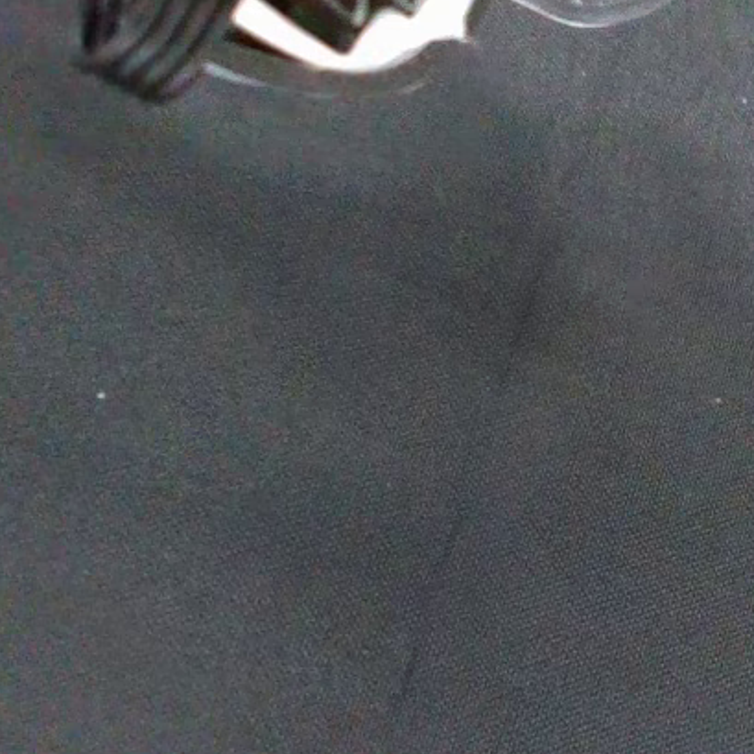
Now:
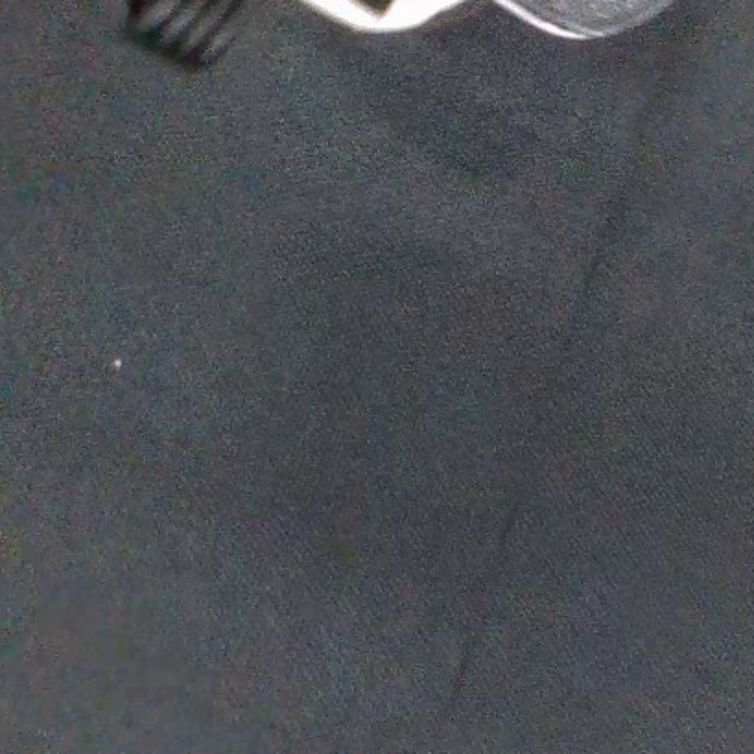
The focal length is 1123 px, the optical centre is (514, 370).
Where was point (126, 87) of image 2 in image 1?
[108, 148]
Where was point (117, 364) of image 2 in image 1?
[100, 396]
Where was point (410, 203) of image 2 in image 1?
[363, 252]
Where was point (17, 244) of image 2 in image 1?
[9, 289]
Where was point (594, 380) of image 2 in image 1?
[528, 409]
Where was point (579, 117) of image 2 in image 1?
[515, 175]
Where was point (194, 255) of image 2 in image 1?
[169, 298]
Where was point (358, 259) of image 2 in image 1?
[317, 301]
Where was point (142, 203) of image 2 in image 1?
[123, 252]
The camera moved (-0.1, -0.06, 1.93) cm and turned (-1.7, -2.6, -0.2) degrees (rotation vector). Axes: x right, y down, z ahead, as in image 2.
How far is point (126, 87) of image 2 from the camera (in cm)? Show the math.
Match in image 1: (108, 148)
Lens distortion: small
Without the rotation = (108, 148) rotated by (1.7, 2.6, 0.2) degrees = (163, 115)
Shift in x = 163 - 126 = 37 px
Pixels from centre = 163 - 514 = -351 px
Depth = (focal length · move right - pixels from centre · move ahead) / shift = (1123 · (-0.1) - (-351) · 1.93) / 37 = (-112.3 - (-677.43)) / 37 = 565.13 / 37 = 15.3 cm
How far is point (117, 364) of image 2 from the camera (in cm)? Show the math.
Match in image 1: (100, 396)
Lens distortion: small
Without the rotation = (100, 396) rotated by (1.7, 2.6, 0.2) degrees = (157, 361)
Shift in x = 157 - 117 = 40 px
Pixels from centre = 157 - 514 = -357 px
Depth = (focal length · move right - pixels from centre · move ahead) / shift = (1123 · (-0.1) - (-357) · 1.93) / 40 = (-112.3 - (-689.01)) / 40 = 576.71 / 40 = 14.4 cm
